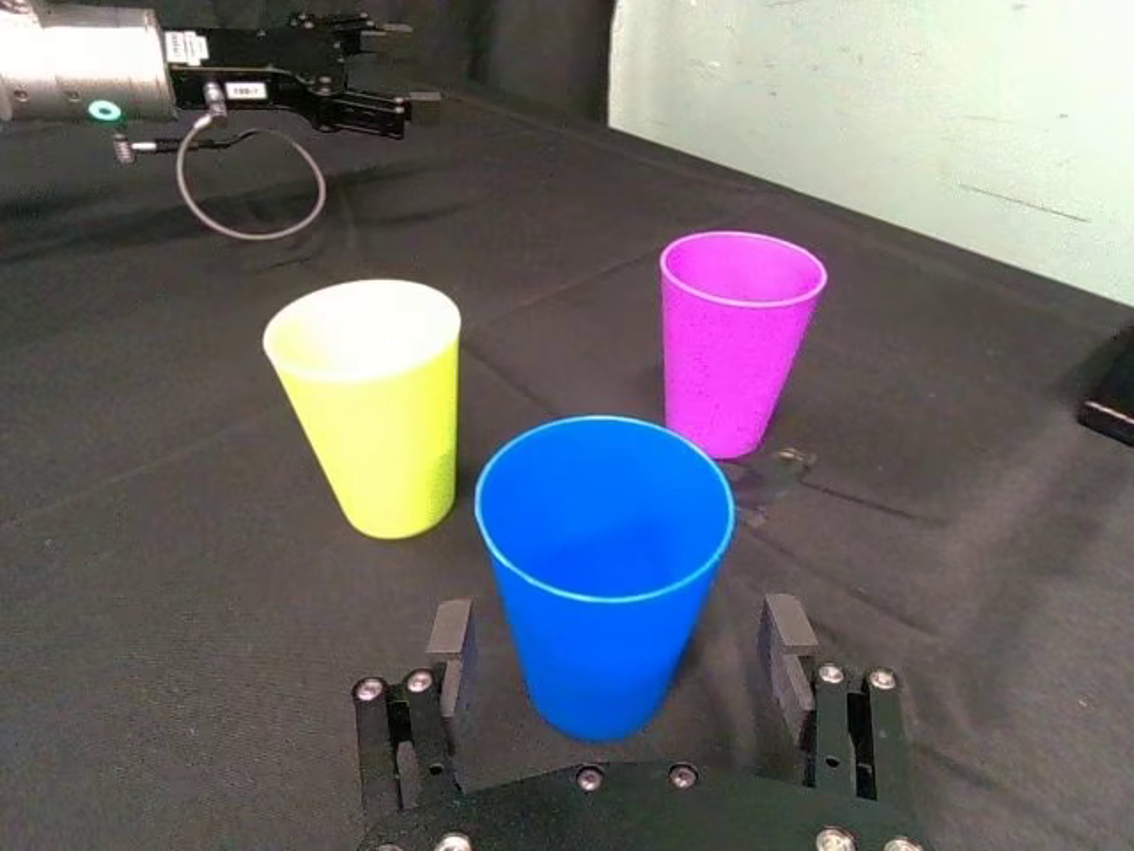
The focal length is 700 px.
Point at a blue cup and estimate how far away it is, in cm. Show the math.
Pixel: (605, 515)
Edges: (577, 418), (662, 700)
Span in pixels = √((662 − 577)² + (700 − 418)²) = 295 px
Physical span ≈ 8.5 cm
Depth = focal length × physical span / span in pixels = 700 × 8.5 / 295 = 20.2 cm
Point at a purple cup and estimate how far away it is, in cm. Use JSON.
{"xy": [727, 320], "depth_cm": 25.4}
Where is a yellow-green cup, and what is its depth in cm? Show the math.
Pixel: (360, 353)
Edges: (339, 283), (448, 510)
Span in pixels = √((448 − 339)² + (510 − 283)²) = 252 px
Physical span ≈ 9.3 cm
Depth = focal length × physical span / span in pixels = 700 × 9.3 / 252 = 25.8 cm
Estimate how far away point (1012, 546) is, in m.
0.27
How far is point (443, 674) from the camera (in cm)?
16.0
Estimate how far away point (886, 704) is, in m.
0.15
